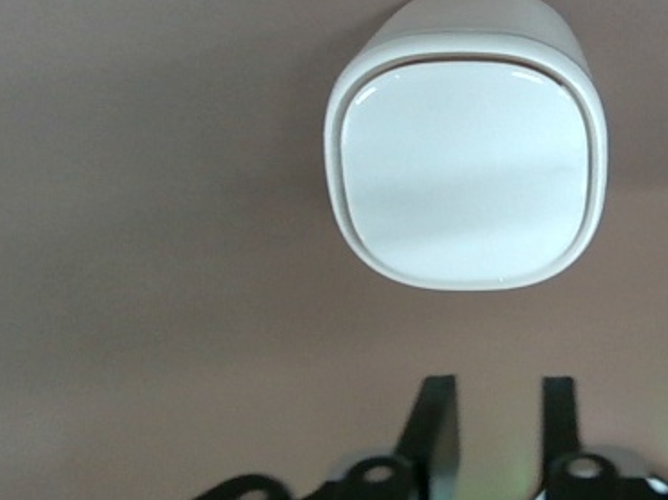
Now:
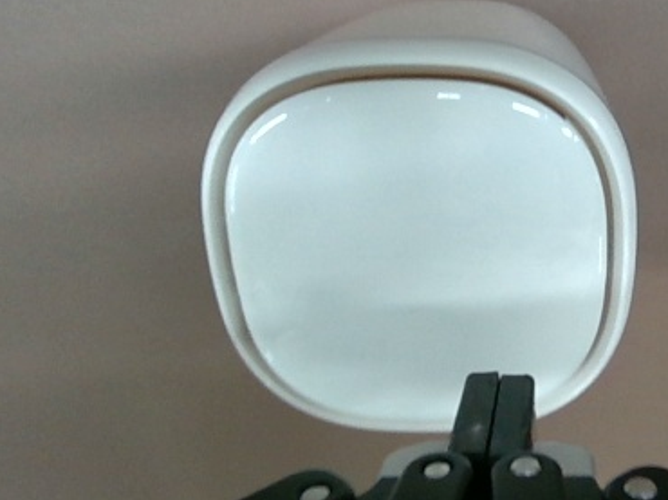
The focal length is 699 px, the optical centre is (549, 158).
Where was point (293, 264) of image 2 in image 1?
[381, 181]
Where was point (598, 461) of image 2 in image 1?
[581, 332]
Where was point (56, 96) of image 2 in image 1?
[171, 55]
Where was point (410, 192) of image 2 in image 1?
[460, 134]
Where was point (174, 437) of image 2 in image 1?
[256, 314]
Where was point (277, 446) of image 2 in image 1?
[335, 321]
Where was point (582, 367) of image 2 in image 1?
[570, 249]
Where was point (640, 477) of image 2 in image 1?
on the gripper
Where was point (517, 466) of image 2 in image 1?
on the gripper
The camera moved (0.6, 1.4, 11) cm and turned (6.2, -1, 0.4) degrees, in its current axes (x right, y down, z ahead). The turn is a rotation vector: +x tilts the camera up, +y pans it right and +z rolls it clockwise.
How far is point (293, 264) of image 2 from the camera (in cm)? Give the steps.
Same point in image 1: (381, 181)
Lens distortion: small
Corrected for the turn = (381, 181) rotated by (-6.2, 1, -0.4) degrees = (393, 258)
Shift in x = 393 - 293 = 100 px
Pixels from centre = 393 - 549 = -156 px
Depth = (focal length * move right - pixels from centre * move ahead) / shift = (699 * 0.6 - (-156) * 11) / 100 = (419.4 - (-1716)) / 100 = 2135.4 / 100 = 21.4 cm
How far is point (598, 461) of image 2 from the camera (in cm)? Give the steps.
Same point in image 1: (581, 332)
Lens distortion: small
Corrected for the turn = (581, 332) rotated by (-6.2, 1, -0.4) degrees = (596, 415)
Shift in y = 415 - 461 = -46 px
Pixels from centre = 415 - 158 = 257 px
Depth = (focal length * move down - pixels from centre * move ahead) / shift = (699 * 1.4 - 257 * 11) / (-46) = (978.6 - 2827) / (-46) = -1848.4 / (-46) = 40.2 cm
